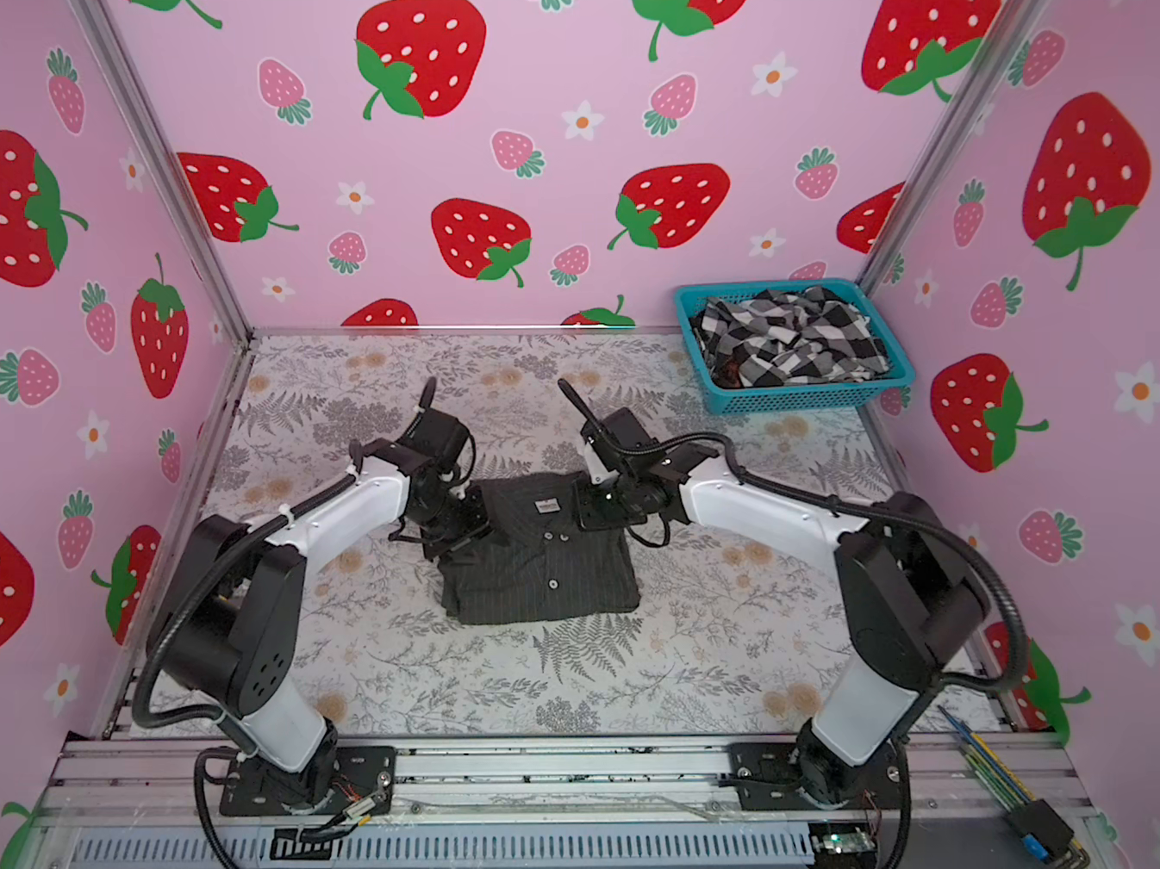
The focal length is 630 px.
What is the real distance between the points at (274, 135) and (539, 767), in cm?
95.3
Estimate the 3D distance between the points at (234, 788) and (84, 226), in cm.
72.5
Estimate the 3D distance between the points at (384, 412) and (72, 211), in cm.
53.0
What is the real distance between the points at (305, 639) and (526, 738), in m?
0.330
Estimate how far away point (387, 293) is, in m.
1.203
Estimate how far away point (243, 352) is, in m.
1.250
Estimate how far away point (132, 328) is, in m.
0.924
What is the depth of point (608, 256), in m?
1.146
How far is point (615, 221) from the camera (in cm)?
109.1
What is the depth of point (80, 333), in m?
0.820
